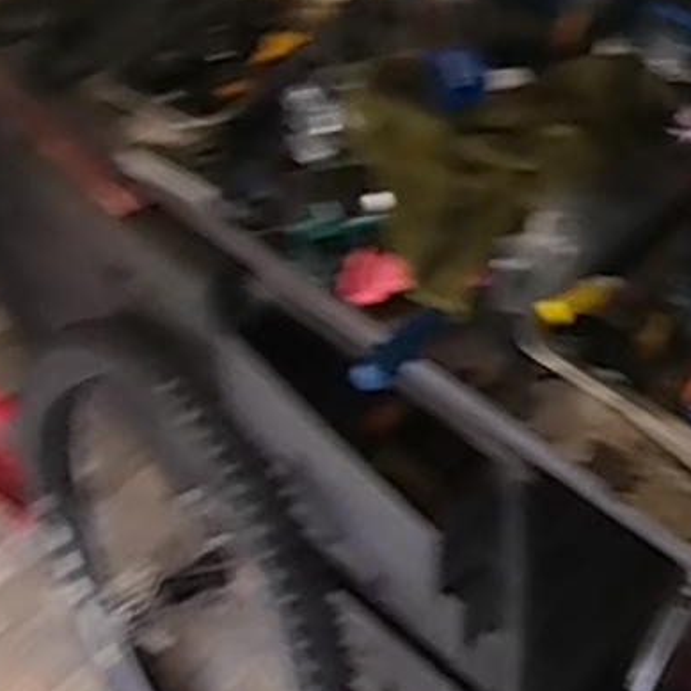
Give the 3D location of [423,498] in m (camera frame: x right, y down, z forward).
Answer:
(0.083, 0.151, 1.144)

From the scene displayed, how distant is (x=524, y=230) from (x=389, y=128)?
153mm

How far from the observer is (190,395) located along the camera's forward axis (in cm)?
118.4

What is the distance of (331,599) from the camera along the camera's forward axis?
1140 millimetres

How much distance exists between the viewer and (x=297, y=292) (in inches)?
39.03

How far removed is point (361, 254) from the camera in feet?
3.016

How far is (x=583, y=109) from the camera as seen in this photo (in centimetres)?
88.2

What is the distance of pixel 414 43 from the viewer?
3.402 feet

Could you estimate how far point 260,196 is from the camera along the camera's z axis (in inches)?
38.48

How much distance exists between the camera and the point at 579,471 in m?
0.791

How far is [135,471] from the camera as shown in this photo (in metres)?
1.975

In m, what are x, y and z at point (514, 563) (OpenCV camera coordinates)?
(0.162, 0.203, 1.059)

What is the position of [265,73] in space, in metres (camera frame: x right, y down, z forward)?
(-0.081, -0.277, 1.114)
